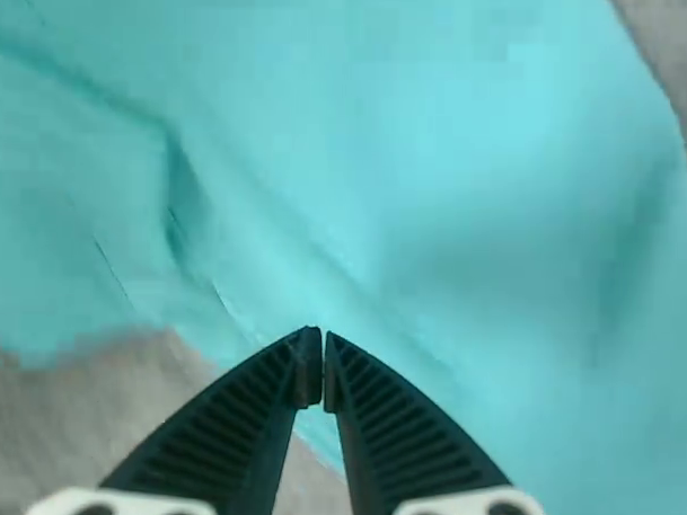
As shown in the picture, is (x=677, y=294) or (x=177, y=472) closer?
(x=177, y=472)

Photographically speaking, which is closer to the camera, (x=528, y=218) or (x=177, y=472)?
(x=177, y=472)

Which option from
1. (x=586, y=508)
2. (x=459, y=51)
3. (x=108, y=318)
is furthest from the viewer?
(x=586, y=508)

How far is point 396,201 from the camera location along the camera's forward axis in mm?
152

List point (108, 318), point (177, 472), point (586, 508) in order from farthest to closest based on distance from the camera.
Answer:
1. point (586, 508)
2. point (108, 318)
3. point (177, 472)

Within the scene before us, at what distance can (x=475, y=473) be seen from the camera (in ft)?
0.27

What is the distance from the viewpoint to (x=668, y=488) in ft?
0.66

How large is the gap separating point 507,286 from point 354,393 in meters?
0.08

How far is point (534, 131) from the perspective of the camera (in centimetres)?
14.1

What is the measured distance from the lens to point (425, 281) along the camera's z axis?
164 millimetres

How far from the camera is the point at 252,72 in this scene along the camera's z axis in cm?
13.8

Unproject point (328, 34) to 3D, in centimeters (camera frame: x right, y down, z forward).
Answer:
(-0.4, -5.8, 13.3)

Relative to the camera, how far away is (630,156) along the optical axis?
14.3 cm

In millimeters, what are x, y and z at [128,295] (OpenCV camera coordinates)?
(-72, 13, 172)

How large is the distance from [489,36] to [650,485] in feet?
0.61

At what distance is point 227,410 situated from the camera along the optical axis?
0.324ft

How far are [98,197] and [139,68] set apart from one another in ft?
0.14

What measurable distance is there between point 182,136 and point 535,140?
0.10m

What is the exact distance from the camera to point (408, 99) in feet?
0.46

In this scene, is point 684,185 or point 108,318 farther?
point 108,318

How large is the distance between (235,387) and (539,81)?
0.357ft

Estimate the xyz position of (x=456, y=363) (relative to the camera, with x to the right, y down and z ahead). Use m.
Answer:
(0.040, 0.037, 0.178)
